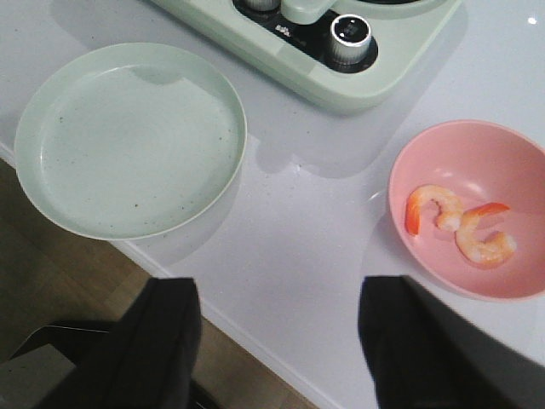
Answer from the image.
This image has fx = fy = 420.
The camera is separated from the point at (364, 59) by 335 mm.
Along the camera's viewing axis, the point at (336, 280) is 331 mm out.
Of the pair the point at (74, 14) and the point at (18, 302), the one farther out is the point at (18, 302).
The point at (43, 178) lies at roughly 345 mm from the camera.
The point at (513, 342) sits 320 mm from the camera.
